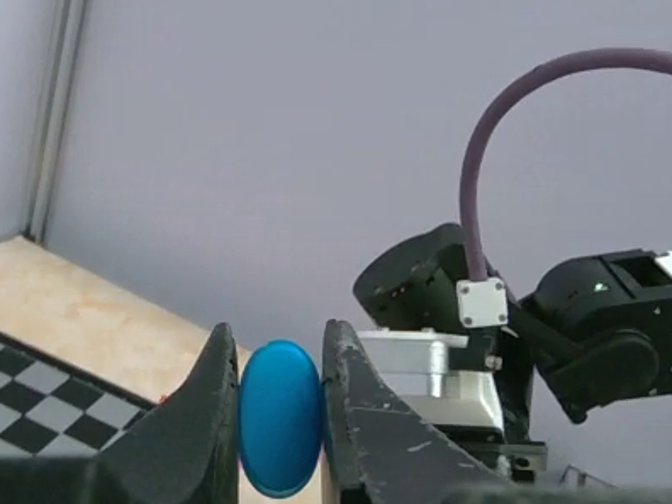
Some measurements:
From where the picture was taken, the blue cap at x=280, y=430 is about 120 mm away.
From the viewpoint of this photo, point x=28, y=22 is 820 mm away.
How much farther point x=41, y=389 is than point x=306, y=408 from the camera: 507 mm.
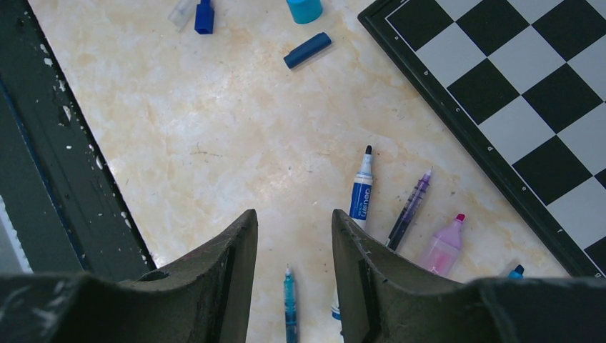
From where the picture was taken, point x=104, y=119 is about 305 mm away.
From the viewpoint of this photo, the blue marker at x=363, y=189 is 240 mm away.
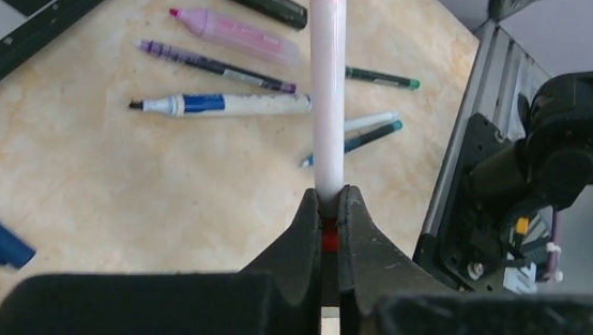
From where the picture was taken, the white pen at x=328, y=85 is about 129 mm away.
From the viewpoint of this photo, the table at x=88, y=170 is 263 mm away.
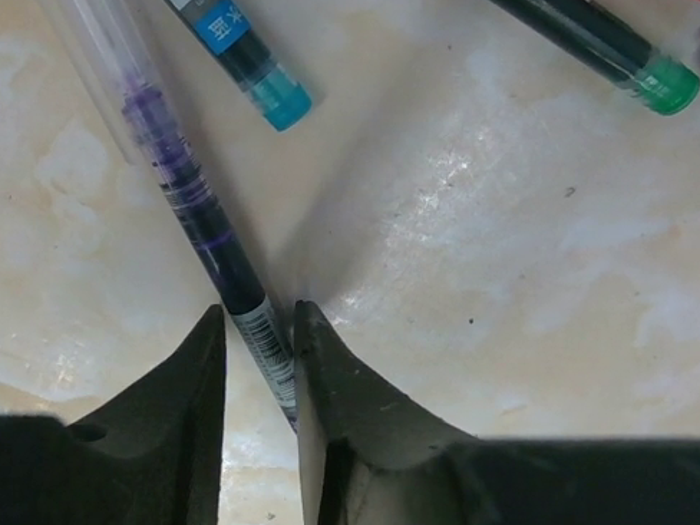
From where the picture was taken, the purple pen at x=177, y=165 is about 121 mm away.
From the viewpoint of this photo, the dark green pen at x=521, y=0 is 115 mm away.
